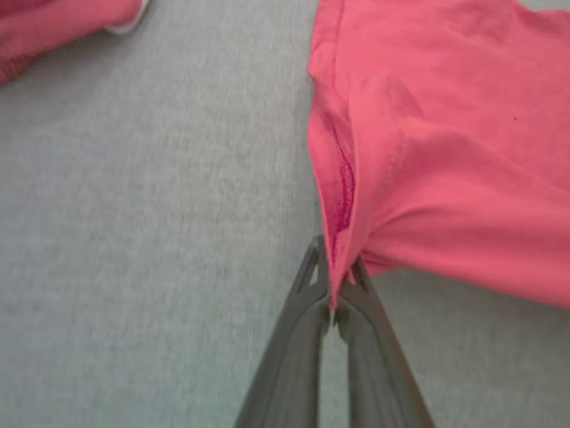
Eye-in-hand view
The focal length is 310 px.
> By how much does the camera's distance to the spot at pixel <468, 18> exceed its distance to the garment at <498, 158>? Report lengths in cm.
Depth difference is 5.6 cm.
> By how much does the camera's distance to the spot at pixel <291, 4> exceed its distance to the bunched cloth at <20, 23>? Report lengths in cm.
Depth difference is 5.7 cm.
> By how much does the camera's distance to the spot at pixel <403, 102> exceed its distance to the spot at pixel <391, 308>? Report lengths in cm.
Depth difference is 2.2 cm.
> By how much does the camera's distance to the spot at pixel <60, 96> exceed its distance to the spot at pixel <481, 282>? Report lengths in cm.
Depth difference is 4.8 cm.
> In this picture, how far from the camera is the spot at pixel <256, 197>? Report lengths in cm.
Depth: 15.1 cm.
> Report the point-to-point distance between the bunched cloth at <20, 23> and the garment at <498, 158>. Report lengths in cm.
23.2 cm
